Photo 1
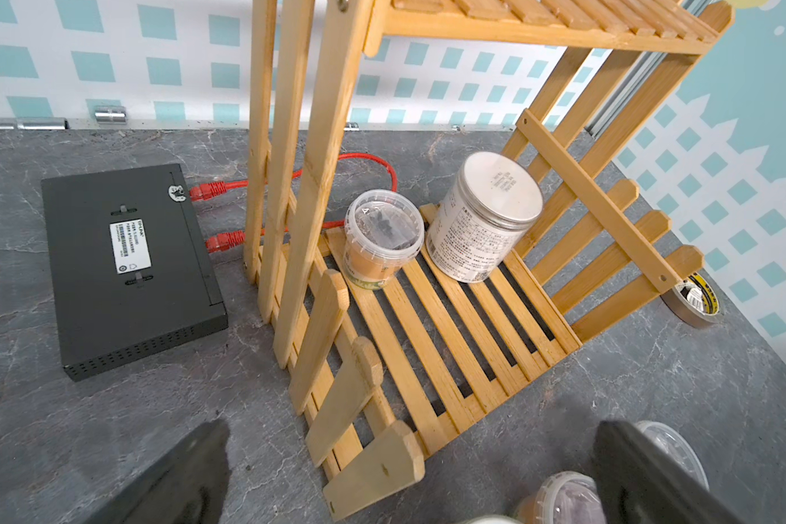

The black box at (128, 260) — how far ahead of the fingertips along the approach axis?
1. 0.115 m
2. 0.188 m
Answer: 2.
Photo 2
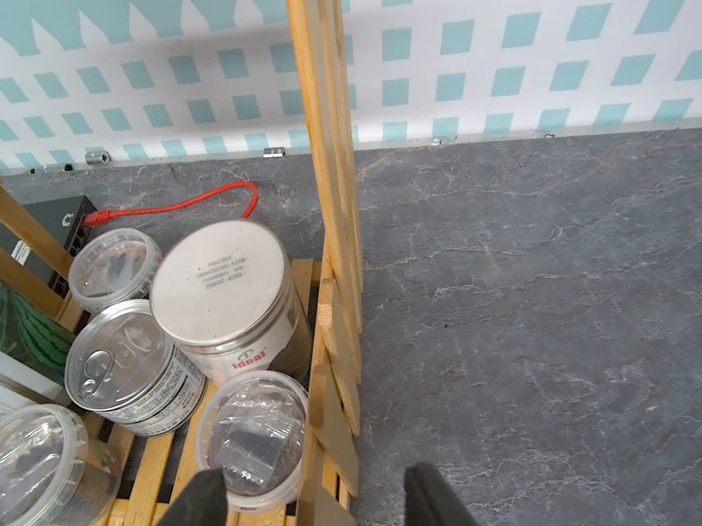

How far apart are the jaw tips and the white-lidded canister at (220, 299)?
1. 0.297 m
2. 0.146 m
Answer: 2.
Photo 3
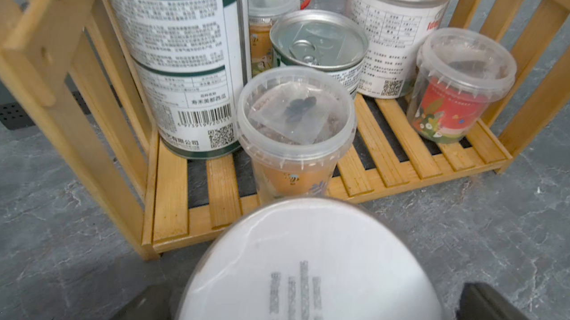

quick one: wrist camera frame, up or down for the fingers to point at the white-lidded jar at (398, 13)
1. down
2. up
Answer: 2.
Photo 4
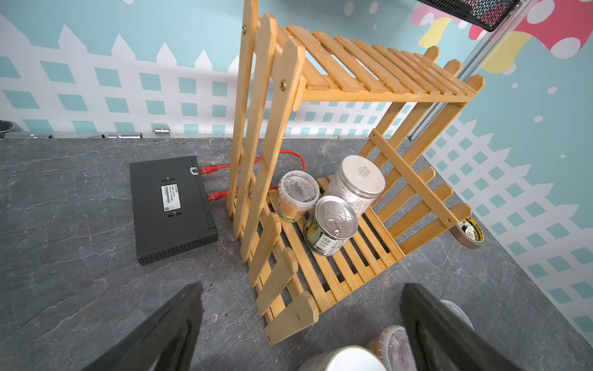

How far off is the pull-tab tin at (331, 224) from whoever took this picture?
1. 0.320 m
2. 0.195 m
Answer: 1.
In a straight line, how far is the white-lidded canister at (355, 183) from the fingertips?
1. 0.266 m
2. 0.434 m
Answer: 1.
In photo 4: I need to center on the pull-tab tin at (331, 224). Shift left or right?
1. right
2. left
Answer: 1.
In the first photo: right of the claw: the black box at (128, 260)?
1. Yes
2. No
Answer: 2.
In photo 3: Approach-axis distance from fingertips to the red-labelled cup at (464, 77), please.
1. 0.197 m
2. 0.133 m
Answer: 2.
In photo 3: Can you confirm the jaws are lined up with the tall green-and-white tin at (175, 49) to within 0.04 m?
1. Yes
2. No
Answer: 2.
